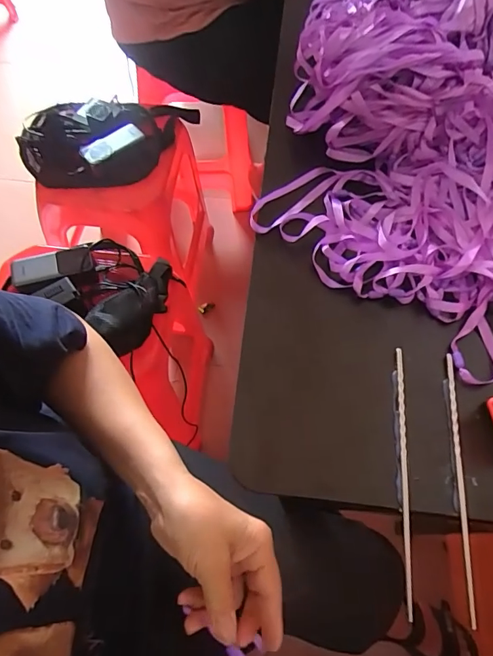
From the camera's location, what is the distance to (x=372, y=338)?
17.38 inches

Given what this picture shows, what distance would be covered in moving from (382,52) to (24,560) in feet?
1.866

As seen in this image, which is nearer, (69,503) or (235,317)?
(69,503)

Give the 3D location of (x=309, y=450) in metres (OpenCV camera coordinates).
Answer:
(0.056, 0.108, 0.388)

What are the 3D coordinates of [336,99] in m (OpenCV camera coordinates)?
(0.102, -0.259, 0.499)

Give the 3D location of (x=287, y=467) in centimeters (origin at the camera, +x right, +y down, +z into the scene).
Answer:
(3.5, 12.0, 37.9)

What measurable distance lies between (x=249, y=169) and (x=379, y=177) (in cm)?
94.9

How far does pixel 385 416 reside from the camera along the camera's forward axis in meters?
0.404

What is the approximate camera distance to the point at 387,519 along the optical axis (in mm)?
618

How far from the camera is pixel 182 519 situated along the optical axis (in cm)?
32.3

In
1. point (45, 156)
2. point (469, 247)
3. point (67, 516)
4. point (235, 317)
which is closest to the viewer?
point (67, 516)

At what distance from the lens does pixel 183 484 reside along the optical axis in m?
0.339

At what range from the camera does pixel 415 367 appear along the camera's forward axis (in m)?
0.428

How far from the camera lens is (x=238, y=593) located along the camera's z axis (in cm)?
35.5

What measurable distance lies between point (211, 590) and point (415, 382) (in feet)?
0.834

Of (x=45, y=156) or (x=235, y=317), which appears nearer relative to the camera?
(x=45, y=156)

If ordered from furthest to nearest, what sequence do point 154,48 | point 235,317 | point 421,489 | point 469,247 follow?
point 235,317
point 154,48
point 469,247
point 421,489

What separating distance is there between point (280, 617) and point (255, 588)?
29 mm

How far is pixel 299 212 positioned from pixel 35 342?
1.024ft

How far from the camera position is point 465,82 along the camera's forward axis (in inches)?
19.31

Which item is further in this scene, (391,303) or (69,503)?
(391,303)

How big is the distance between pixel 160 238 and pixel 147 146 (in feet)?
0.648

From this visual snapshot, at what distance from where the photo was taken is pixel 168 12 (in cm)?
102.2
